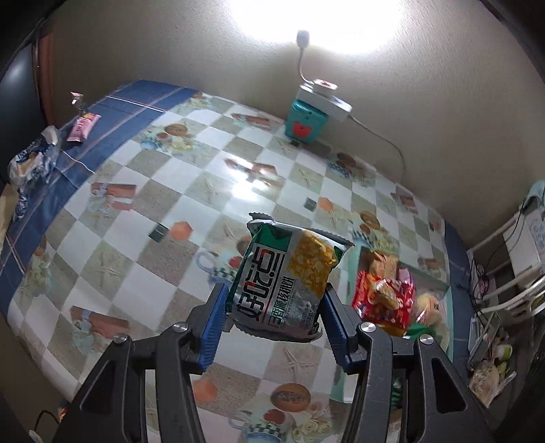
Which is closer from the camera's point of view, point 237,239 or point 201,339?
point 201,339

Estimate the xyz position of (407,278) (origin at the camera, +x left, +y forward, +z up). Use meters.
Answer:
(-0.225, 0.289, -0.073)

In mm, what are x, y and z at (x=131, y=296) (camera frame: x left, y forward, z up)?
(166, 201, -73)

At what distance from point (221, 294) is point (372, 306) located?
0.21 meters

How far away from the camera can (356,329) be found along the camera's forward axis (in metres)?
0.07

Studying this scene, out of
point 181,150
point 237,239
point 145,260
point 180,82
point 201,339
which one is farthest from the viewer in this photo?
point 180,82

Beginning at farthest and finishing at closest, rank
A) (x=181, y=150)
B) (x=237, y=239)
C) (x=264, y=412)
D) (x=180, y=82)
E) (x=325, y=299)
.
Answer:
(x=180, y=82)
(x=181, y=150)
(x=237, y=239)
(x=264, y=412)
(x=325, y=299)

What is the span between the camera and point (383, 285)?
233 mm

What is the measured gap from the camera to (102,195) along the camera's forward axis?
0.803ft

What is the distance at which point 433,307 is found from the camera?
0.26 m

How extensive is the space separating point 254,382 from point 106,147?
46.3 centimetres

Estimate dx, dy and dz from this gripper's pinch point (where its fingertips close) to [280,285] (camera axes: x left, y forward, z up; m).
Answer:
(-0.005, -0.024, 0.008)

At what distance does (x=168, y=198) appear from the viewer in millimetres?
280

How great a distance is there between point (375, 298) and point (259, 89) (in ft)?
1.66

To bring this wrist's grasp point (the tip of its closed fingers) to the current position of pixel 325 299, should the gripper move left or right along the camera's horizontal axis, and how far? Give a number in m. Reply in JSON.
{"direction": "right", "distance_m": 0.027}

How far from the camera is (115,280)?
202mm

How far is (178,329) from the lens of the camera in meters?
0.07

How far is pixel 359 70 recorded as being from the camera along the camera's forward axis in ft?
1.05

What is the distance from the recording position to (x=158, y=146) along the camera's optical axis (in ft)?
1.06

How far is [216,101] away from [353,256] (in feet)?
1.57

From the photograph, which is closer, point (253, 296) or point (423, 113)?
point (253, 296)

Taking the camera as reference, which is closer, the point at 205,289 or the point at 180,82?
the point at 205,289

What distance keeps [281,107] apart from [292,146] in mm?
128

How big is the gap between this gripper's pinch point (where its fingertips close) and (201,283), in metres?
0.14

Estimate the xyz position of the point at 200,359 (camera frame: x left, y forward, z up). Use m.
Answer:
(0.025, 0.061, -0.044)

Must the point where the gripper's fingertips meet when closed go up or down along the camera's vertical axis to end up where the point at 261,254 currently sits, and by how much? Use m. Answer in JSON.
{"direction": "up", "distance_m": 0.024}

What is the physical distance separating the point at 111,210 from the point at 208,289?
0.19 meters
